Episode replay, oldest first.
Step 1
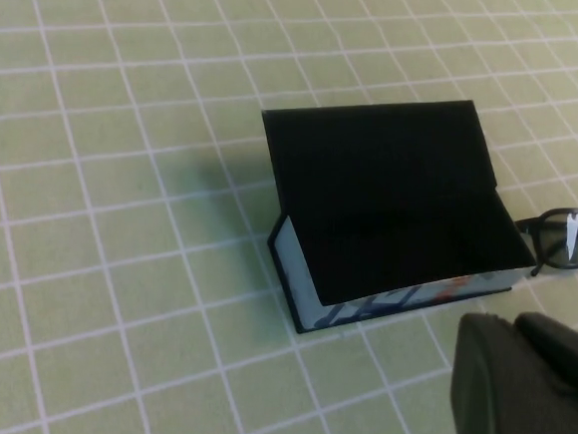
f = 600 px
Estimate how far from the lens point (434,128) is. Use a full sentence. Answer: The range from the camera to point (434,128) is 409 millimeters.
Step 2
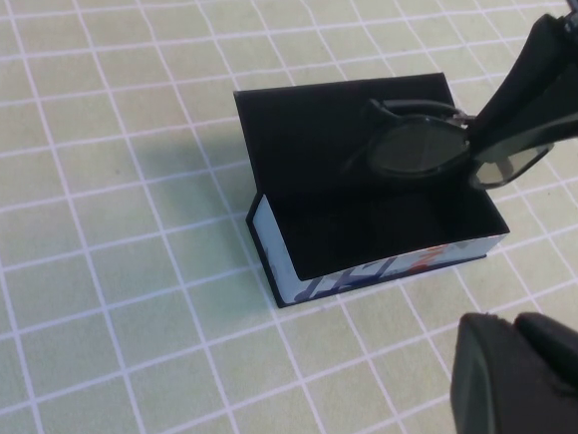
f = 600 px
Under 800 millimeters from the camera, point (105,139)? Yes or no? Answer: Yes.
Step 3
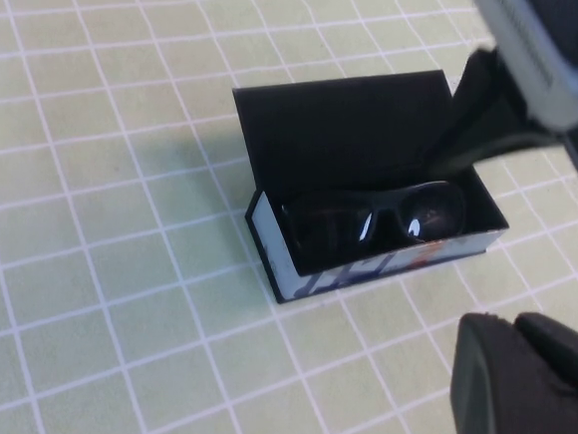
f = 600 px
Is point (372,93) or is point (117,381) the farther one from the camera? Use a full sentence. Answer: When point (372,93) and point (117,381) are compared by camera distance, the farther is point (372,93).
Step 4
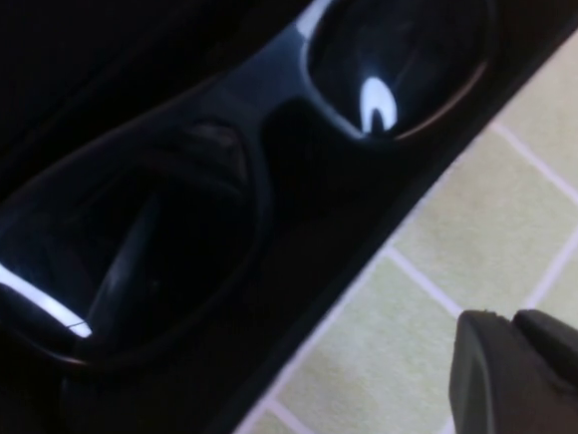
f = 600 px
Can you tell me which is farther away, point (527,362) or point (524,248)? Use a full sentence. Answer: Of point (527,362) and point (524,248), the camera is farther from point (524,248).
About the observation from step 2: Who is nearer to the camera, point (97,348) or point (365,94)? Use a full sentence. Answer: Of the two, point (97,348) and point (365,94), the one nearest the camera is point (97,348).
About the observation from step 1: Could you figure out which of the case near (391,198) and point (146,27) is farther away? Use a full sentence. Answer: Seen from the camera, of the case near (391,198) and point (146,27) the further one is point (146,27).
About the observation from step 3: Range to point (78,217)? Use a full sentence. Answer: The depth of point (78,217) is 371 millimeters.
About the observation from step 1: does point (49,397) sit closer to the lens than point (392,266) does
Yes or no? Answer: Yes.
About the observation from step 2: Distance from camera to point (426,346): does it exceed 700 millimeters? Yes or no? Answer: No.
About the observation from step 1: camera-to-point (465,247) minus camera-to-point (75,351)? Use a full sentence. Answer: How much farther point (465,247) is than point (75,351) from the camera: 59 millimeters.
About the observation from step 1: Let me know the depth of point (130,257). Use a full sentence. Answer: The z-distance from the camera to point (130,257) is 362 millimeters.
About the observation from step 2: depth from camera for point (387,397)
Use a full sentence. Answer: The estimated depth of point (387,397) from the camera is 360 millimeters.
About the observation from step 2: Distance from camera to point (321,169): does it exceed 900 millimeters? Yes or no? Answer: No.
